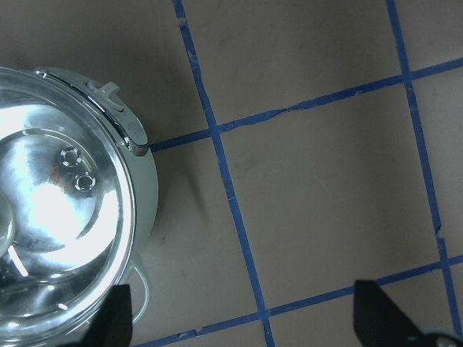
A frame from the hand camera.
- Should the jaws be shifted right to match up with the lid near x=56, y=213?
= no
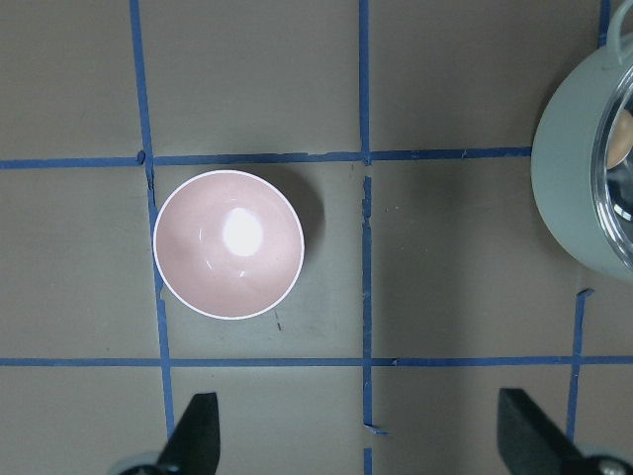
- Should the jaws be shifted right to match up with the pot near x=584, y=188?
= yes
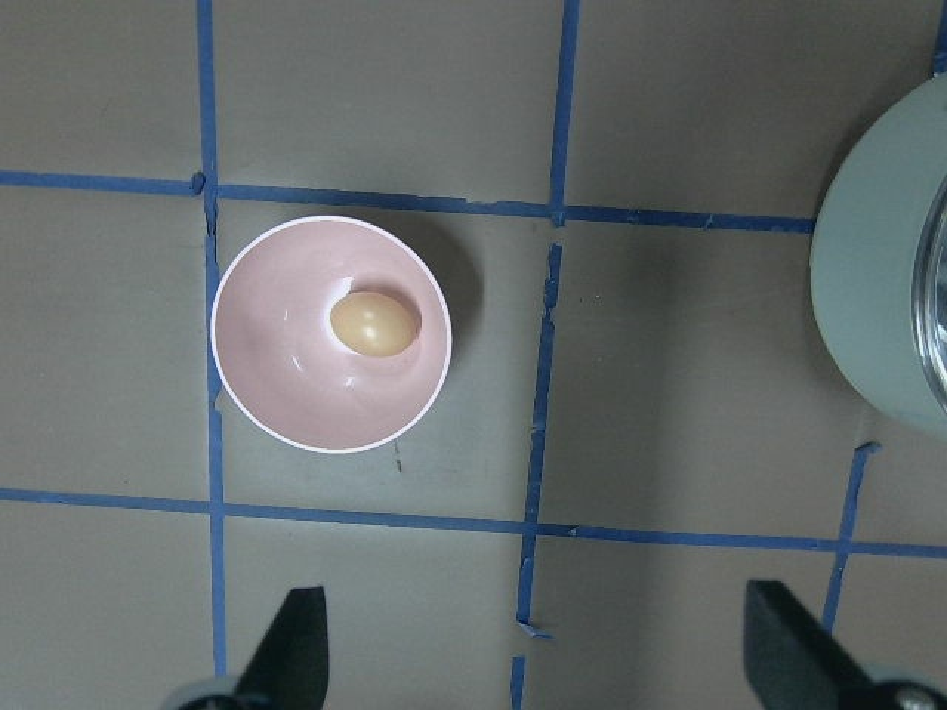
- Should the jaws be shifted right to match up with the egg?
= no
